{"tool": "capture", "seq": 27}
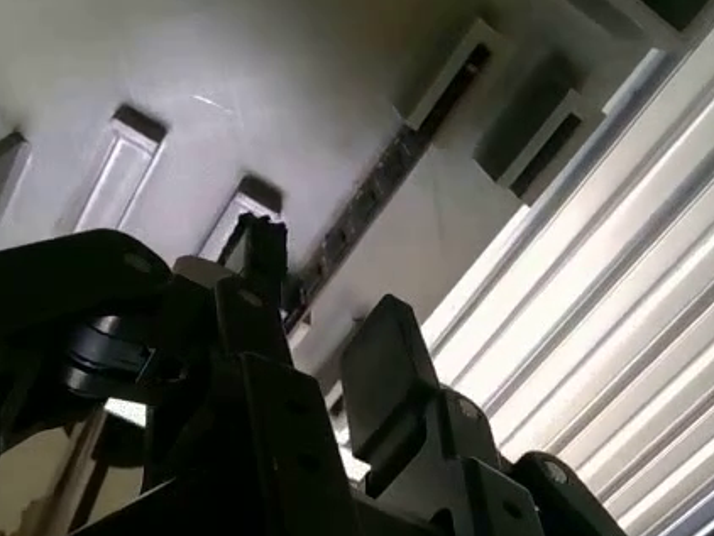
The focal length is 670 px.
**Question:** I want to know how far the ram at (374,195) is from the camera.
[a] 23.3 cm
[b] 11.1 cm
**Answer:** a

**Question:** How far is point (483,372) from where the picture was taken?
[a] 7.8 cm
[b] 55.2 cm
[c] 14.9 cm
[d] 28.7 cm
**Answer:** d

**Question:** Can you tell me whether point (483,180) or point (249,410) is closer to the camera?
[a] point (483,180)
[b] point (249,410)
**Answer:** b

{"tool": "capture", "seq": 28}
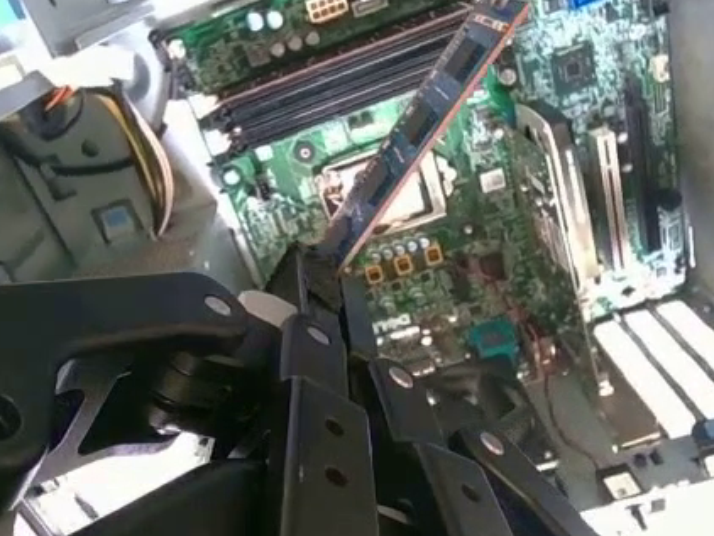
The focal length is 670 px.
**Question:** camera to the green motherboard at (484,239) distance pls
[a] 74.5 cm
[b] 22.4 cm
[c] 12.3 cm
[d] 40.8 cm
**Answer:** d

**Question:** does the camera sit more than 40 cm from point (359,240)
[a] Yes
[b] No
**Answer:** b

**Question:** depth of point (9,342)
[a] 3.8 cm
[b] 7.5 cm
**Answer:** b

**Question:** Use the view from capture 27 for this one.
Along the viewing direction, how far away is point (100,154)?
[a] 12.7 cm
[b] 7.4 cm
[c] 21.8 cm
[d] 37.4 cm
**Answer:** c

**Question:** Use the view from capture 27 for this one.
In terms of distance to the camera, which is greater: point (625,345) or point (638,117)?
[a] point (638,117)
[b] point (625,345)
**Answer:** b

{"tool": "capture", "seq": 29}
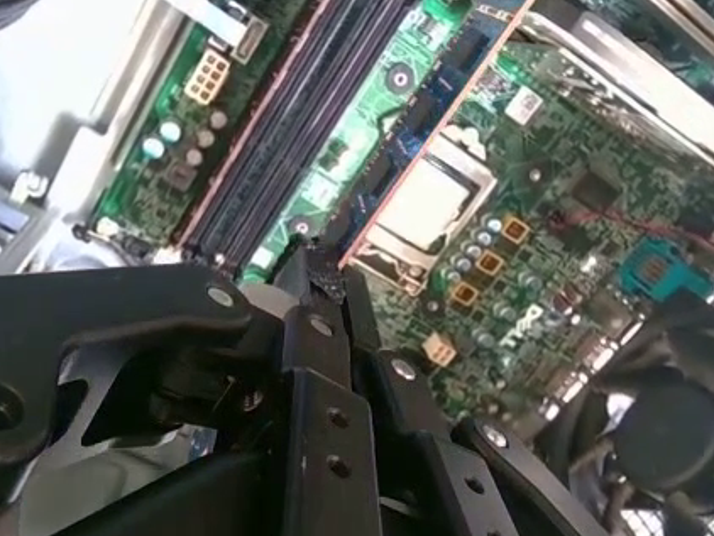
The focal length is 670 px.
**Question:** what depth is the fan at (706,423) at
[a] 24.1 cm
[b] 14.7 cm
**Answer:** a

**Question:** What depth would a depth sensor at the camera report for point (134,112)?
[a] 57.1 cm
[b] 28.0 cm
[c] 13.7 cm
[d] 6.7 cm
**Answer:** b

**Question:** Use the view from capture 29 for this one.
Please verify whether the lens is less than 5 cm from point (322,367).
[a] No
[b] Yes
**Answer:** a

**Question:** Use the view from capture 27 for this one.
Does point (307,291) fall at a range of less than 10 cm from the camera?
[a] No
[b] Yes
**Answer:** a

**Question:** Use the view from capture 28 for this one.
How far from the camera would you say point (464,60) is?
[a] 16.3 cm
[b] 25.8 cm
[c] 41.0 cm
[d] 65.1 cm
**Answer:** a

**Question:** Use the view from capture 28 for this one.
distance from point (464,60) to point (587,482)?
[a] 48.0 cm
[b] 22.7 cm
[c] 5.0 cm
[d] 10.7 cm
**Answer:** b

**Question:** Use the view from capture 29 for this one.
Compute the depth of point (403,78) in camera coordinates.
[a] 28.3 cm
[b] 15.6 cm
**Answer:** a

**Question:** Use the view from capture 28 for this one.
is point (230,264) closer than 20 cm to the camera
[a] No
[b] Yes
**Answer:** a

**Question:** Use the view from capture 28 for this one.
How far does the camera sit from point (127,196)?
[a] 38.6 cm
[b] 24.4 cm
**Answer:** a

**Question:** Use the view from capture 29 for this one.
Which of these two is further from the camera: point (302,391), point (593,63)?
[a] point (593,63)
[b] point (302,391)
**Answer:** a

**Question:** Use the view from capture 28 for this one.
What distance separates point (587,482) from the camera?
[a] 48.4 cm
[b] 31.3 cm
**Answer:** b

